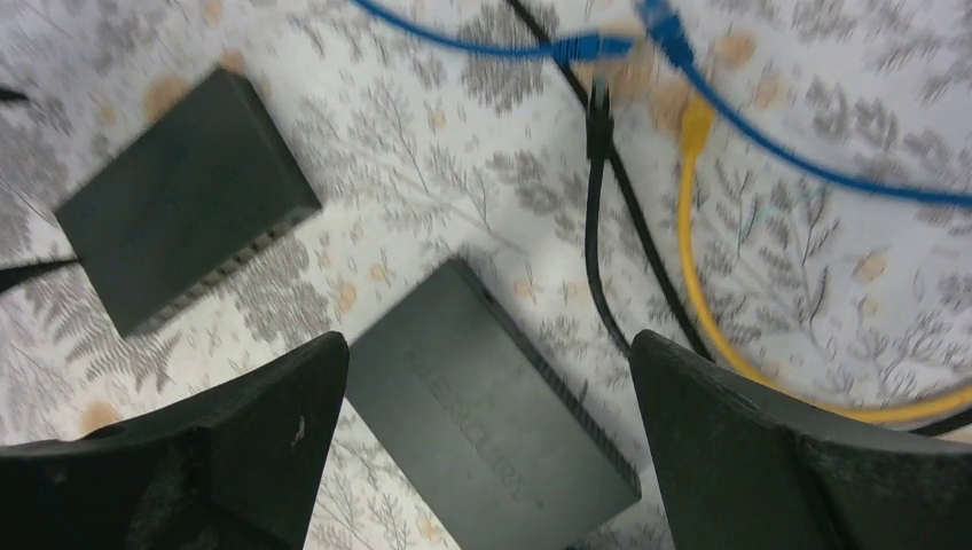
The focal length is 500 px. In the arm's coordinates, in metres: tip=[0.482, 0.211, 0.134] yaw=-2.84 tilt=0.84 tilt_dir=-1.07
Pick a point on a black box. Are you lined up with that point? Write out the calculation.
Black box: at (511, 463)
Where the gripper would land if it went straight down: (543, 299)
Gap right in the image ~ -0.014 m
Gap up in the image ~ -0.086 m
Image right, in the arm's axes = (cos(yaw), sin(yaw)) = (cos(-2.84), sin(-2.84)) = (-0.955, -0.297)
Image up, in the arm's axes = (-sin(yaw), cos(yaw)) = (0.297, -0.955)
Move = gap right * image right + gap up * image up = -0.014 * (-0.955, -0.297) + (-0.086) * (0.297, -0.955) = (-0.012, 0.086) m
Goal = tip + move = (0.482, 0.211) + (-0.012, 0.086) = (0.470, 0.297) m
Length of the move = sqrt((-0.012)**2 + 0.086**2) = 0.087 m
Lined up (within 0.02 m)? 0.087 >= 0.02, so no
